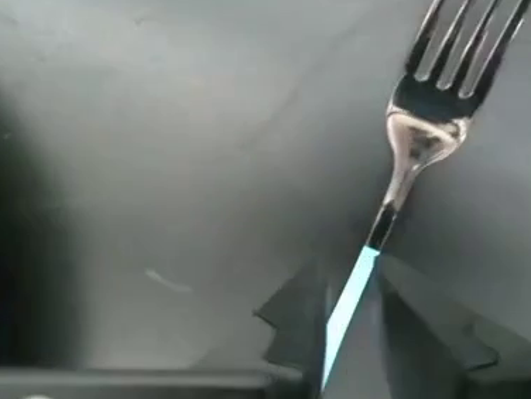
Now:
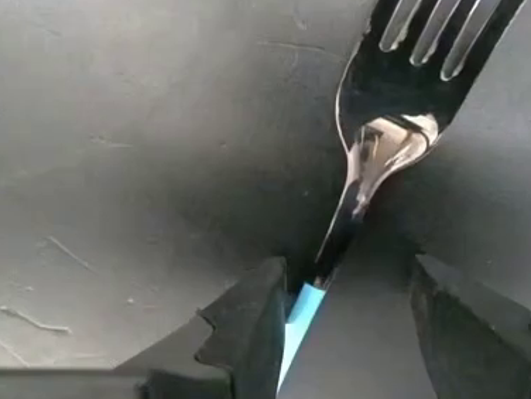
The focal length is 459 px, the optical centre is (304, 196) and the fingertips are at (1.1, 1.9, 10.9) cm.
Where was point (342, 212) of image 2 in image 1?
[391, 194]
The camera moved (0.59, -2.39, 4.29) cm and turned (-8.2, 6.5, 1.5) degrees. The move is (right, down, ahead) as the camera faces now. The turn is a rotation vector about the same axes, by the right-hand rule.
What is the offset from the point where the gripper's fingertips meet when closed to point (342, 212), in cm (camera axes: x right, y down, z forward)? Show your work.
Same point in image 1: (391, 194)
Lens distortion: small
With the camera's turn undone = (391, 194) rotated by (8.2, -6.5, -1.5) degrees = (338, 127)
Disparity in y = 127 - 212 = -85 px
Pixels from centre = 127 - 196 = -69 px
Depth = (focal length * move down - pixels from centre * move ahead) / disparity = (459 * (-2.39) - (-69) * 4.29) / (-85) = (-1097.01 - (-296.01)) / (-85) = -801 / (-85) = 9.4 cm
Right of the camera = (x - centre x) * depth / focal length = (342 - 304) * 9.4 / 459 = 0.8 cm
Down from the camera = (y - centre y) * depth / focal length = (212 - 196) * 9.4 / 459 = 0.3 cm
Offset = (right, down, depth) - fingertips = (0.8, 0.3, 9.4) - (1.1, 1.9, 10.9) = (-0.3, -1.6, -1.5) cm
Between the fingers? no
